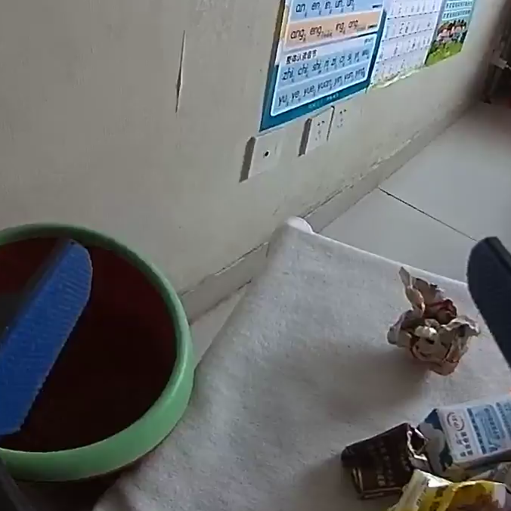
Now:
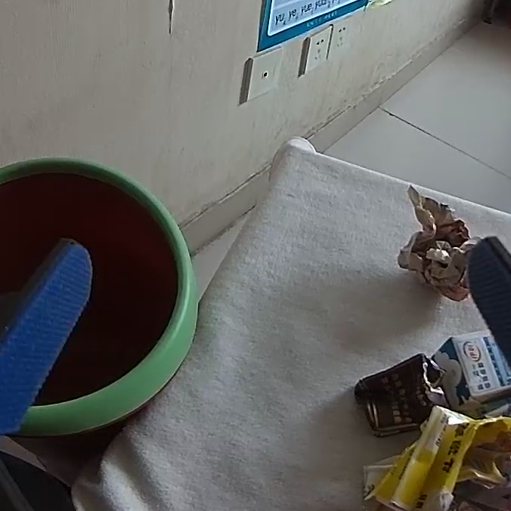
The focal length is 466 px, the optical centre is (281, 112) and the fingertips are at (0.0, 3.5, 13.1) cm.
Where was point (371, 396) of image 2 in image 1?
[357, 461]
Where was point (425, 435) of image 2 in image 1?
[405, 496]
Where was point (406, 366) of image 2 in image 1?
[391, 434]
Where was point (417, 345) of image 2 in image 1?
[403, 415]
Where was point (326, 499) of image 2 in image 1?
out of view
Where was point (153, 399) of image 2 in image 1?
[148, 455]
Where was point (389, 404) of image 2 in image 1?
[374, 469]
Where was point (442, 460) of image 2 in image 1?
out of view
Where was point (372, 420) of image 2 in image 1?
[357, 484]
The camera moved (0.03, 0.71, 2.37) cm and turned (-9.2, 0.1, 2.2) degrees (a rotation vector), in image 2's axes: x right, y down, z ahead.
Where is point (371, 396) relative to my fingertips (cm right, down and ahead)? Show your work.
Match in image 1: (357, 461)
Lens distortion: too large to triangulate
Depth by eye ≈ 27.1 cm
Right of the camera ≈ 6.1 cm
Down from the camera ≈ 19.5 cm
Offset = (right, down, depth) − fingertips = (6.1, 19.5, 27.1) − (0.0, 3.5, 13.1) = (6.1, 16.0, 14.0) cm
Would the fingertips close on that exact spot? no
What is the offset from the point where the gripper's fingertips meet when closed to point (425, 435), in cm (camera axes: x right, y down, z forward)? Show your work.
Match in image 1: (405, 496)
Lens distortion: too large to triangulate
Depth by eye ≈ 19.3 cm
Right of the camera ≈ 7.6 cm
Down from the camera ≈ 17.1 cm
Offset = (right, down, depth) − fingertips = (7.6, 17.1, 19.3) − (0.0, 3.5, 13.1) = (7.6, 13.6, 6.2) cm
Would the fingertips close on that exact spot? no
